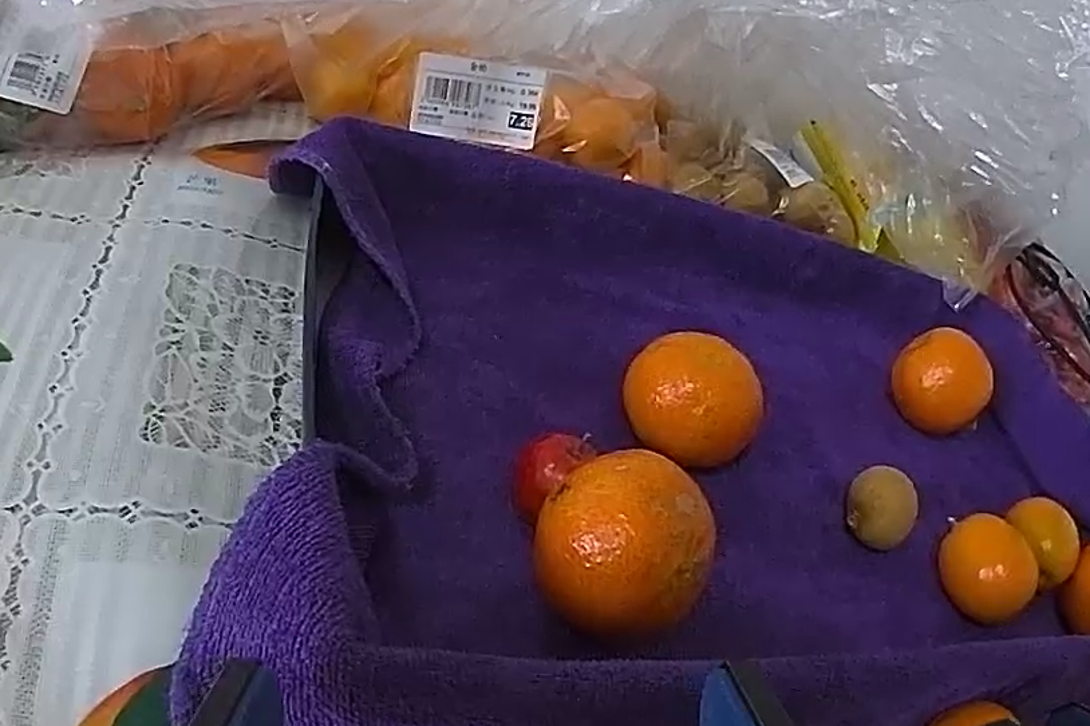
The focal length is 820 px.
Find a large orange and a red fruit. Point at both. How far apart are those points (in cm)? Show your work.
Large orange: pixel (628, 527), depth: about 16.5 cm
Red fruit: pixel (547, 448), depth: about 20.1 cm
Gap in the image plane: about 2.2 cm
Depth gap = 20.1 - 16.5 = 3.6 cm
Distance = sqrt(gap in the image plane^2 + depth gap^2) = sqrt(2.2^2 + 3.6^2) = 4.2 cm
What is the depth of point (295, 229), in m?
0.27
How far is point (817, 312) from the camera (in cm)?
33.6
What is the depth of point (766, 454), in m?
0.26
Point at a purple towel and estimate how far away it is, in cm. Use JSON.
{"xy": [502, 291], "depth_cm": 27.4}
